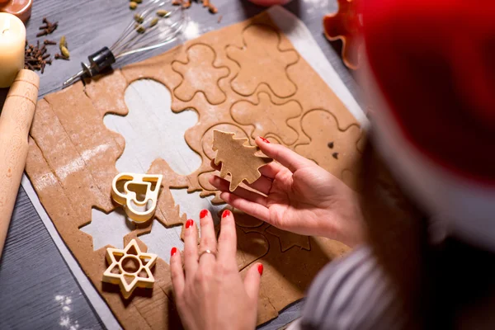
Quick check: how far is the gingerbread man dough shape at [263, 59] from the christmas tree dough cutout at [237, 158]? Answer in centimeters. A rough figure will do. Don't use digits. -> eighteen centimetres
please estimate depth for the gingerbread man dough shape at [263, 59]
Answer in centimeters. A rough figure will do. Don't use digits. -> eighty-three centimetres
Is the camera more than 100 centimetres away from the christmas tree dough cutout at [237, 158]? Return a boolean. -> false
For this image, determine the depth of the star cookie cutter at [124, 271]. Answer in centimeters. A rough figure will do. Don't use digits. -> sixty-nine centimetres
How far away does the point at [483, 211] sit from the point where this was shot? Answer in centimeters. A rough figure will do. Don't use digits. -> forty-four centimetres
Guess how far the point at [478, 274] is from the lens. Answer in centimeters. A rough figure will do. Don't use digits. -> fifty-one centimetres
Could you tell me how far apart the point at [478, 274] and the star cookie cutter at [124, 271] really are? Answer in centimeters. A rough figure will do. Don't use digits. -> thirty-five centimetres
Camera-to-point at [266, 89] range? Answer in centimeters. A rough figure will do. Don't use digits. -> eighty-one centimetres
